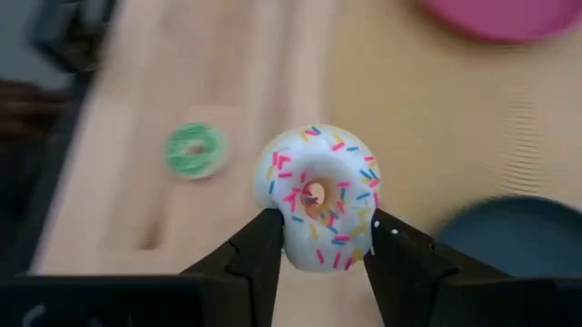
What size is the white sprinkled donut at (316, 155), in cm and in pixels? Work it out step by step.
Real size ≈ 5.0 cm
Edge pixels: (305, 270), (324, 125)
Size in pixels = √((324 − 305)² + (270 − 125)²) = 146 px
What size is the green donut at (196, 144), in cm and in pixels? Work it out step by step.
Real size ≈ 5.1 cm
Edge pixels: (165, 150), (225, 150)
Size in pixels = 225 − 165 = 60 px
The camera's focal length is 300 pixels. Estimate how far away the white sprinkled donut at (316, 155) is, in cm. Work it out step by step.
Distance from the camera = focal length × real size ÷ size in pixels = 300 × 5.0 ÷ 146 = 10.3 cm
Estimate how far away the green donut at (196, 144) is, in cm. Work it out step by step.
Distance from the camera = focal length × real size ÷ size in pixels = 300 × 5.1 ÷ 60 = 25.5 cm
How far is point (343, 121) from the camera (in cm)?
26.3
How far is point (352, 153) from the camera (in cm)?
10.0
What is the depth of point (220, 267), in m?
0.06
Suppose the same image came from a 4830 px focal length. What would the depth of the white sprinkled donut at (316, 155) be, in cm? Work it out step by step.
Distance from the camera = focal length × real size ÷ size in pixels = 4830 × 5.0 ÷ 146 = 165.4 cm
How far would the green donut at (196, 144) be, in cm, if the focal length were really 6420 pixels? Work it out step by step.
Distance from the camera = focal length × real size ÷ size in pixels = 6420 × 5.1 ÷ 60 = 545.7 cm
